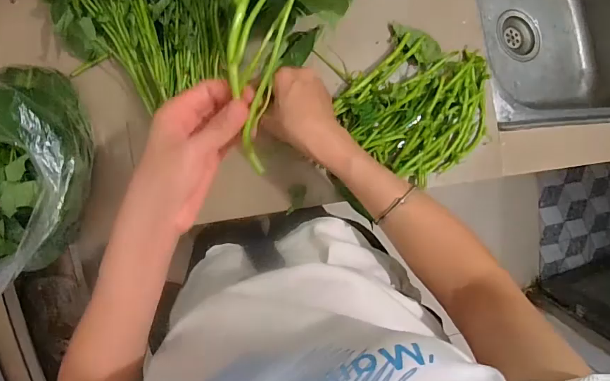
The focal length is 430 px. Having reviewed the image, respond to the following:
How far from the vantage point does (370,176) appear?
424mm

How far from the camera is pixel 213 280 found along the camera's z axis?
41.9 centimetres

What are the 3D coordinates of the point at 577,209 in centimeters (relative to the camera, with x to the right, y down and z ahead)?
(113.3, 6.0, 153.6)

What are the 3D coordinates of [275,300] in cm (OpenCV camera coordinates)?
(-2.3, 8.6, 33.2)

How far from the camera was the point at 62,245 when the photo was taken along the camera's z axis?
1.575 ft

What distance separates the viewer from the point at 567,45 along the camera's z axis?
0.77 m

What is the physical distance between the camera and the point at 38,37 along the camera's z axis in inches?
19.94

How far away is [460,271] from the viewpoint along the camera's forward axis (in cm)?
37.8

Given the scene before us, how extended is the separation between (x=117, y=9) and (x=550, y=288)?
5.193 feet

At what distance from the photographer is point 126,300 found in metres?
0.30

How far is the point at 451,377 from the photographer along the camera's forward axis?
0.687 ft

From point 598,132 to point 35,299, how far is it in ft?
4.71

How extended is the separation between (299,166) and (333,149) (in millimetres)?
122

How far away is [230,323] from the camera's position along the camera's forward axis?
319 millimetres

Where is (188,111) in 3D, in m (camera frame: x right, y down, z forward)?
(-0.086, -0.060, 0.312)
